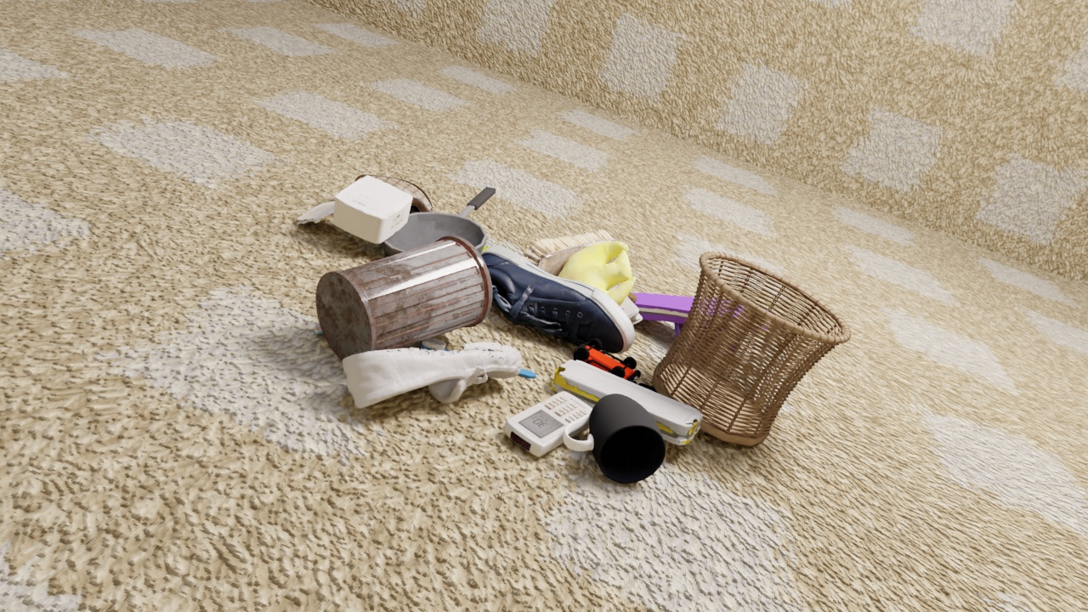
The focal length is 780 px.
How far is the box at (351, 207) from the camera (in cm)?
128.3
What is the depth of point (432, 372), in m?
0.928
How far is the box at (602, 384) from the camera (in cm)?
105.0
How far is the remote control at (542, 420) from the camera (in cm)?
98.3
